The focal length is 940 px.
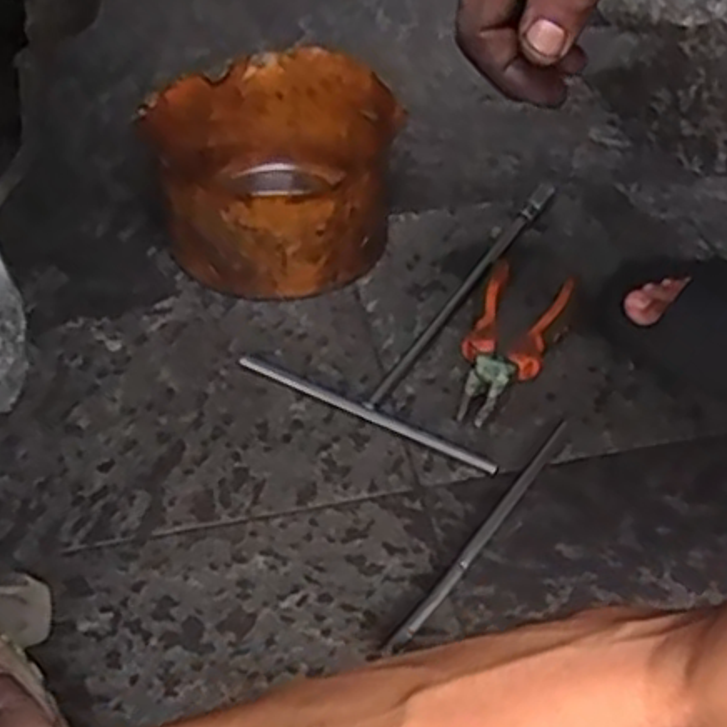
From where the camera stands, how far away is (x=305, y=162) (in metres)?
0.794

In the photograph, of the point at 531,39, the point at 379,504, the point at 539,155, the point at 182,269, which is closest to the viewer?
the point at 531,39

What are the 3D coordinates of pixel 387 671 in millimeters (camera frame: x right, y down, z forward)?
(8, 98, 296)

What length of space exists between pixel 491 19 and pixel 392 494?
29.9 cm

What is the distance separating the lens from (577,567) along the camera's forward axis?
540mm

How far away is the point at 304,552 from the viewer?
55.2 cm

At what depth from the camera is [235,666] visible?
1.636 ft

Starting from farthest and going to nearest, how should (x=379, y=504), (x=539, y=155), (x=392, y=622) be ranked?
(x=539, y=155) → (x=379, y=504) → (x=392, y=622)

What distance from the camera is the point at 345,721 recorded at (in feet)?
0.931

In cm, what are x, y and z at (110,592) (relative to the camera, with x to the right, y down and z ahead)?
(-14.2, 12.9, 53.4)

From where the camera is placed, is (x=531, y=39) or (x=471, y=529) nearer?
(x=531, y=39)

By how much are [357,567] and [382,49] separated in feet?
2.054

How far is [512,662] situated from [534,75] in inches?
9.54

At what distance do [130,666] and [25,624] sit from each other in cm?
6.2

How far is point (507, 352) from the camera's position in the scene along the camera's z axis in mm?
643

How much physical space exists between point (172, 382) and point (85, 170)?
264 millimetres

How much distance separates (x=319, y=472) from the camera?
59.6 cm

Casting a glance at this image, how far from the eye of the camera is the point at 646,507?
0.566 m

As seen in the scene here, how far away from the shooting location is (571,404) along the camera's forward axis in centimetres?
62.9

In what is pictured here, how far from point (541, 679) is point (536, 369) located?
0.392 metres

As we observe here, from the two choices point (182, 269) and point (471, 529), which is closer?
point (471, 529)

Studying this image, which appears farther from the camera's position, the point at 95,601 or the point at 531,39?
the point at 95,601

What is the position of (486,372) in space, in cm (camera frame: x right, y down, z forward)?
(8.3, 0.6, 63.0)
